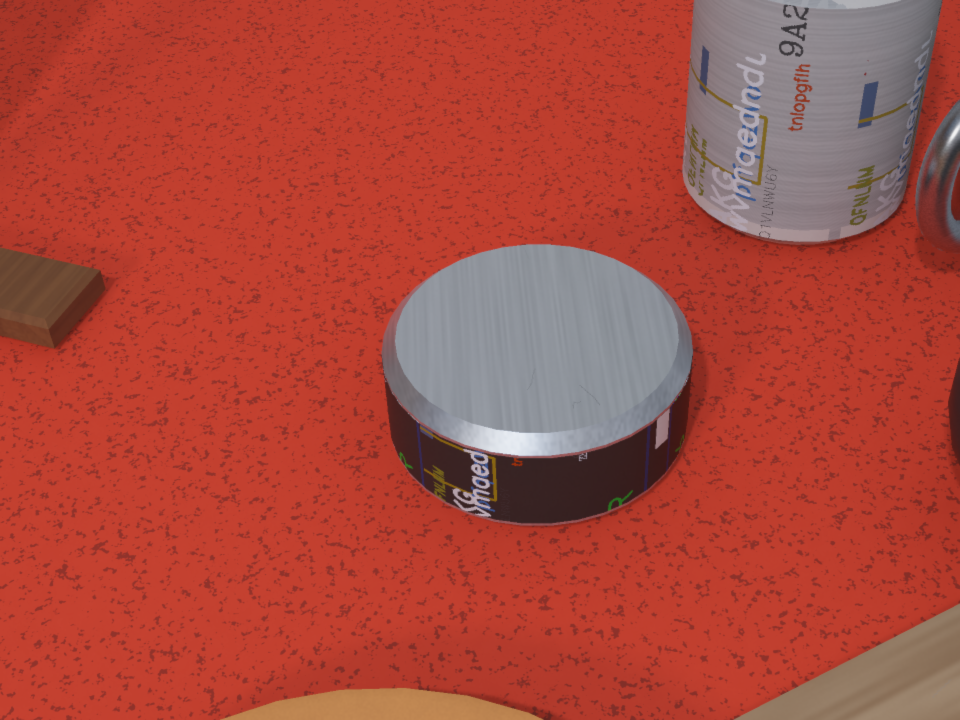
Query: At what distance from the camera does the can at (x=537, y=384) appear?
a) 38.1 centimeters
b) 14.3 centimeters
c) 23.4 centimeters
Result: a
Query: Estimate depth: the spot at (x=352, y=143).
a) 52.8 centimeters
b) 88.1 centimeters
Result: a
Query: What's the distance to the spot at (x=633, y=300) from the camera position?
a) 7.7 centimeters
b) 23.2 centimeters
c) 13.3 centimeters
d) 40.4 centimeters
Result: d
Query: For this image, determine the depth of the spot at (x=863, y=162).
a) 44.9 centimeters
b) 31.7 centimeters
Result: a
Query: Tell me the distance from the camera to the spot at (x=551, y=279).
a) 24.6 centimeters
b) 41.3 centimeters
Result: b
Query: For the spot at (x=416, y=355) and the spot at (x=725, y=142), whose distance to the camera is larger?
a) the spot at (x=416, y=355)
b) the spot at (x=725, y=142)
Result: b
